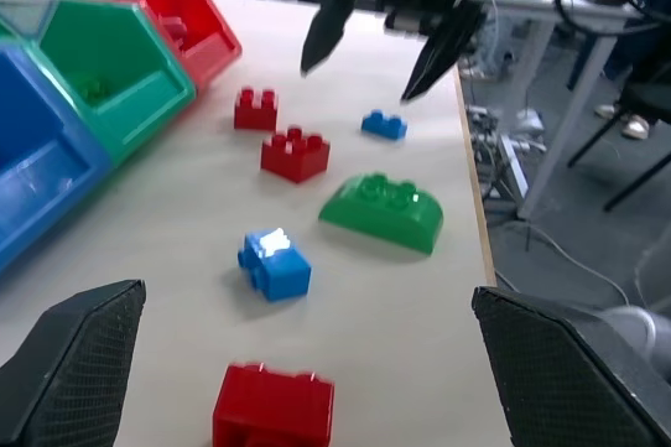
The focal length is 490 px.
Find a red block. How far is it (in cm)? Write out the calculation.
Location: (271, 416)
Edges: (213, 415), (330, 438)
Size in pixels = √((330 − 213)² + (438 − 415)²) = 119 px
Physical size ≈ 3.1 cm
Distance = focal length × physical size / size in pixels = 490 × 3.1 / 119 = 12.8 cm
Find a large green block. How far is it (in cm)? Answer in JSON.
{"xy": [134, 100], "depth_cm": 28.0}
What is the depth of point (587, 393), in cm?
6.7
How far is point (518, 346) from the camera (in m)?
0.086
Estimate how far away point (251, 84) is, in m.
0.446
